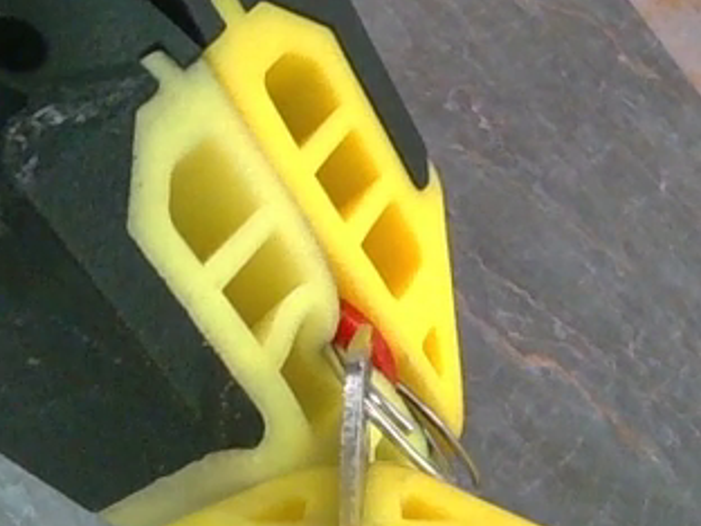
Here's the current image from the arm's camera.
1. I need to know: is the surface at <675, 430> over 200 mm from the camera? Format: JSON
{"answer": true}
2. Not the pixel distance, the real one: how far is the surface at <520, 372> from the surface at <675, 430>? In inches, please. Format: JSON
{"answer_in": 4}
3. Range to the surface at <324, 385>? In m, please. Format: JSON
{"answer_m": 0.10}
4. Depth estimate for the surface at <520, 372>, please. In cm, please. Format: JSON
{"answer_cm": 48}
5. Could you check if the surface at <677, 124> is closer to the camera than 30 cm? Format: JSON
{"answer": false}
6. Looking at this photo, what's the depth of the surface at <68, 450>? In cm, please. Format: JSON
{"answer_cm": 10}
